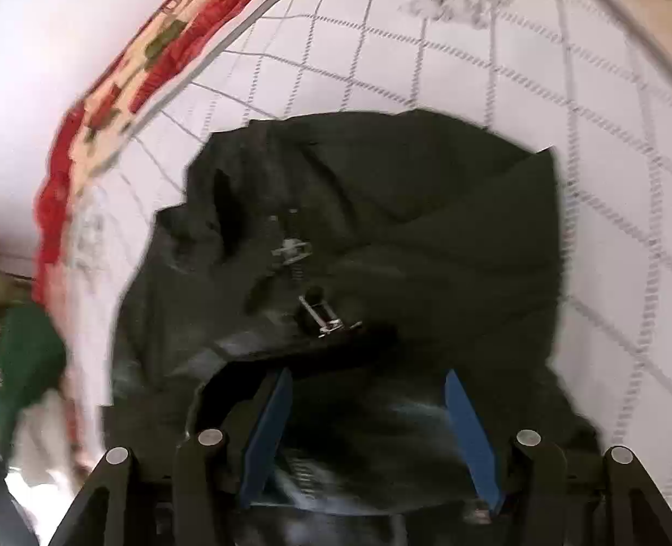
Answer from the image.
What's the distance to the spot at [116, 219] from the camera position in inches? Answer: 14.9
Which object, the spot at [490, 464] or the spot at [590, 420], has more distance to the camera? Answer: spot at [590, 420]
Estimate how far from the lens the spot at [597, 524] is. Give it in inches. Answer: 1.6
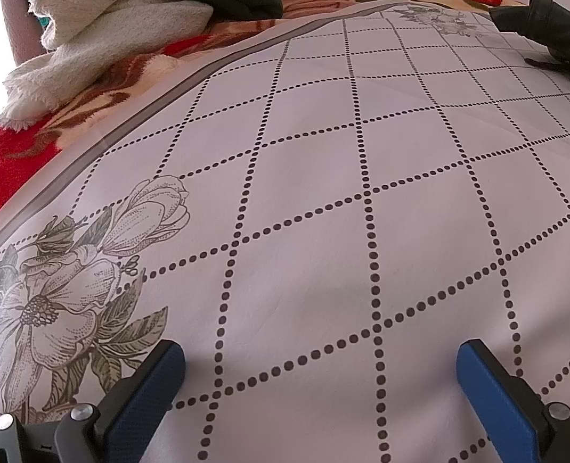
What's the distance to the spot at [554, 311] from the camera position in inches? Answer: 3.5
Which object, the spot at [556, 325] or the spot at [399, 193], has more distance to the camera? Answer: spot at [399, 193]
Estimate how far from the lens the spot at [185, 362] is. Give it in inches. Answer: 3.8
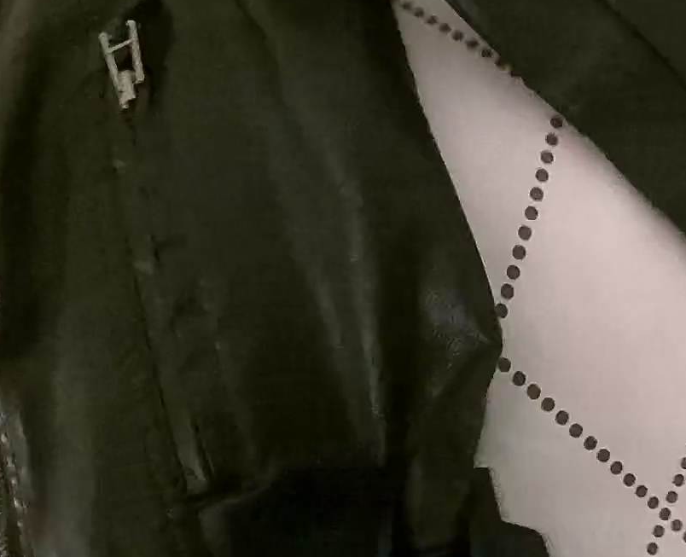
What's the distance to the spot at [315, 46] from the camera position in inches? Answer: 4.2
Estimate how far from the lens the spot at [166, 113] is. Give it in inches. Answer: 4.5
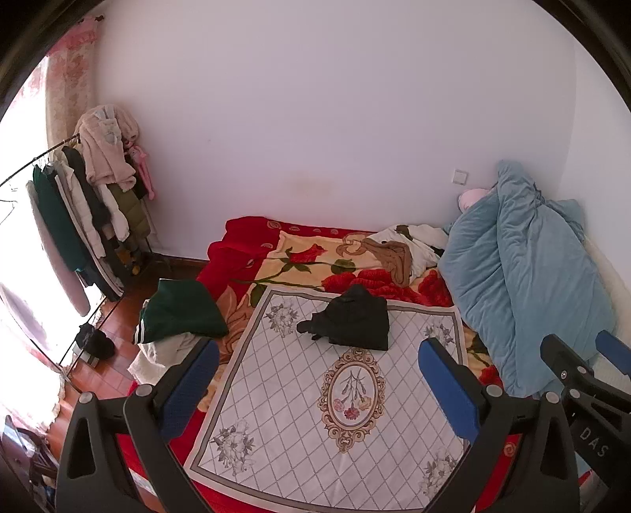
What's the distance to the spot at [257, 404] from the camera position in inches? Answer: 25.3
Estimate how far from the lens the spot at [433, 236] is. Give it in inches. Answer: 46.7
